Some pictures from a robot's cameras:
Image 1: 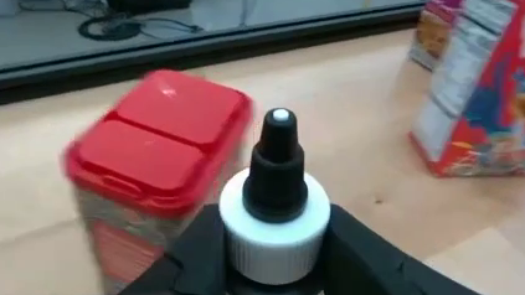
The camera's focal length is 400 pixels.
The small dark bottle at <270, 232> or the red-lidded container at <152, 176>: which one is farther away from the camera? The red-lidded container.
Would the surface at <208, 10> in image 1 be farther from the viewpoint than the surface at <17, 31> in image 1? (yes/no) Yes.
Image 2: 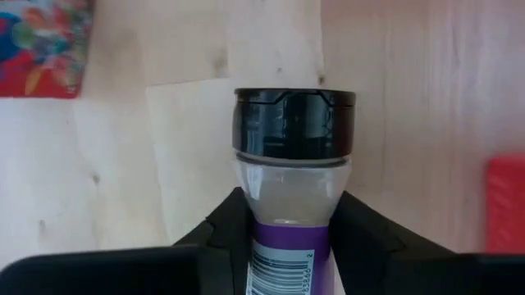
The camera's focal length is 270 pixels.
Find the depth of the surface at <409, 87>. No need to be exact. 12 cm.
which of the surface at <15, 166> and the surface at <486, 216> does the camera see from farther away The surface at <15, 166>.
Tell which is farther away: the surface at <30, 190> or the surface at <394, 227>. The surface at <30, 190>.
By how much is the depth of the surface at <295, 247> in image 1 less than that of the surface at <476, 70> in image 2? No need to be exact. 3 cm.
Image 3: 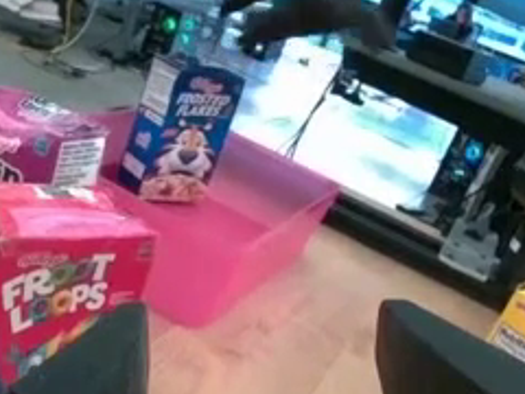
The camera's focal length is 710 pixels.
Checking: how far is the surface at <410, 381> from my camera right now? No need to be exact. 9 cm.
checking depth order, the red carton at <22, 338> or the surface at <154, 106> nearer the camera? The red carton at <22, 338>.
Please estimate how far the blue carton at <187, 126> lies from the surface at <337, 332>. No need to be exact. 22 cm.
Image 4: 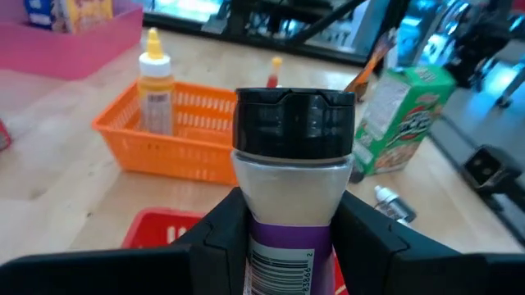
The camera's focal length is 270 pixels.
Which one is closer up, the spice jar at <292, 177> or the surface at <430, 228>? The spice jar at <292, 177>.
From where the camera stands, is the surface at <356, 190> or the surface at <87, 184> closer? The surface at <87, 184>.
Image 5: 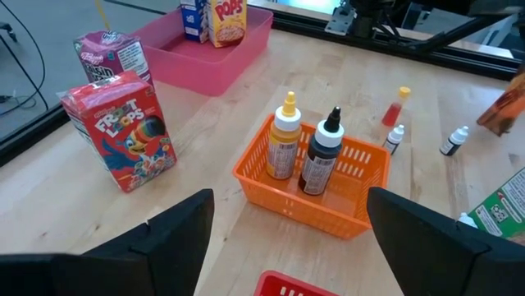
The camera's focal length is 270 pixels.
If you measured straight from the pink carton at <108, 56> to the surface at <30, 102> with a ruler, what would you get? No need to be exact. 196 cm.
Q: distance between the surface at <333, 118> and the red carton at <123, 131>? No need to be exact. 21 cm.
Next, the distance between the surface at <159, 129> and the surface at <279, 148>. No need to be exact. 14 cm.
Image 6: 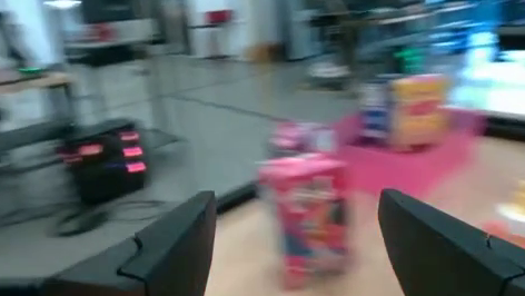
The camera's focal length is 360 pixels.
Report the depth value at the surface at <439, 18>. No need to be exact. 437 cm.
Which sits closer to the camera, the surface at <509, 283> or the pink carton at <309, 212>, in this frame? The surface at <509, 283>.
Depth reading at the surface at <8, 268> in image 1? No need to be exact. 17 cm.
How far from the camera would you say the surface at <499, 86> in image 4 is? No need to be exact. 344 cm.
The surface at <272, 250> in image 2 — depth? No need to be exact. 8 cm.
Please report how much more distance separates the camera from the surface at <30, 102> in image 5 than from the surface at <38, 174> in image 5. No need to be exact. 139 cm.
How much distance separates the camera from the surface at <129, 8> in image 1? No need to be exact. 210 cm.
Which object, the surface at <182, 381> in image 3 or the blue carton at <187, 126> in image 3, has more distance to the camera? The blue carton at <187, 126> in image 3.
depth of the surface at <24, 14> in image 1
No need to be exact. 193 cm.
